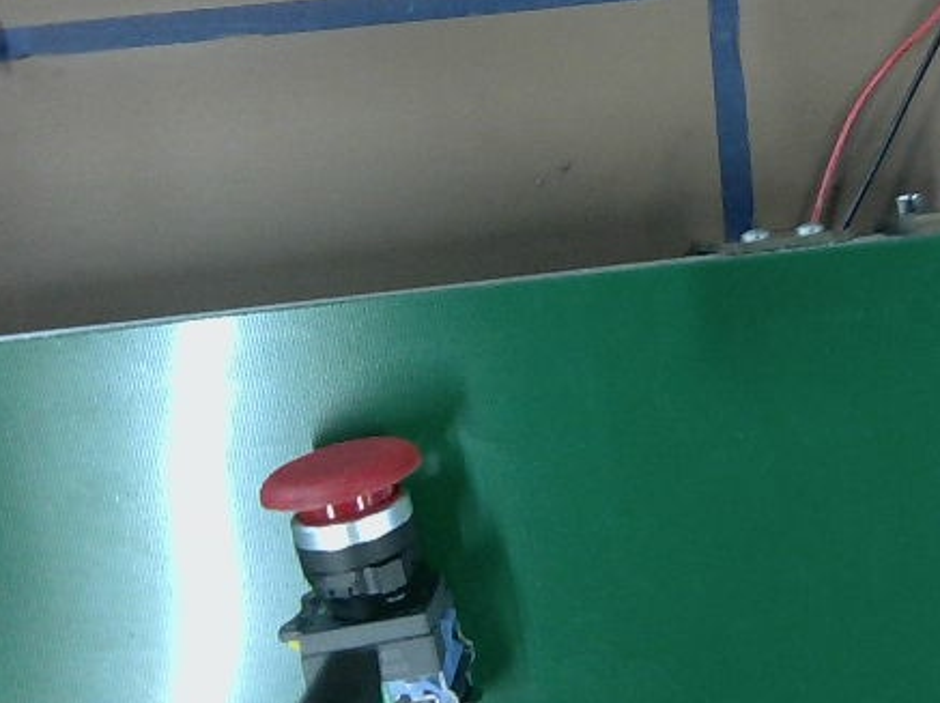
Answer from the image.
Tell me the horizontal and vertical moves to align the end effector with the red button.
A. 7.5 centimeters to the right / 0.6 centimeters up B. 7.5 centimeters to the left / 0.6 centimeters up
B.
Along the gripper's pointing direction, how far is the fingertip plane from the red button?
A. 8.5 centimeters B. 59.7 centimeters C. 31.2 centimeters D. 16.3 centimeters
A.
